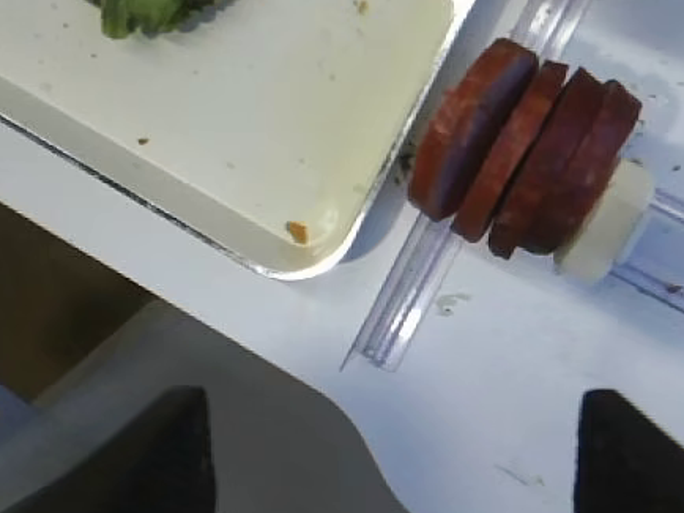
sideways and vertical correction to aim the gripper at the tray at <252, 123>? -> 5.6 centimeters left and 0.1 centimeters up, then it's aligned.
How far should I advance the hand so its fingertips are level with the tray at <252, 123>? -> Roughly 20.8 centimeters ahead of the tips.
